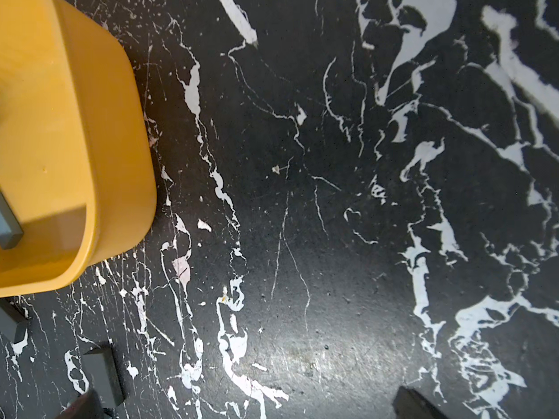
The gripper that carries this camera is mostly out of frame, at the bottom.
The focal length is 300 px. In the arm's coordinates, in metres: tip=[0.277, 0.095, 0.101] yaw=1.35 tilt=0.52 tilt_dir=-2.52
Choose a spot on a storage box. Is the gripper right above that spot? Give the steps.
Storage box: at (119, 149)
Spot straight below the gripper: (314, 308)
Error right in the image ≈ -0.099 m
Error up in the image ≈ 0.084 m
Image right, in the arm's axes = (cos(yaw), sin(yaw)) = (cos(1.35), sin(1.35)) = (0.219, 0.976)
Image up, in the arm's axes = (-sin(yaw), cos(yaw)) = (-0.976, 0.219)
Move = error right × image right + error up × image up = -0.099 × (0.219, 0.976) + 0.084 × (-0.976, 0.219) = (-0.104, -0.078) m
New position = tip + move = (0.277, 0.095) + (-0.104, -0.078) = (0.173, 0.017) m
Length of the move = √((-0.104)² + (-0.078)²) = 0.130 m
Lined up (within 0.02 m)? 0.130 ≥ 0.02, so no
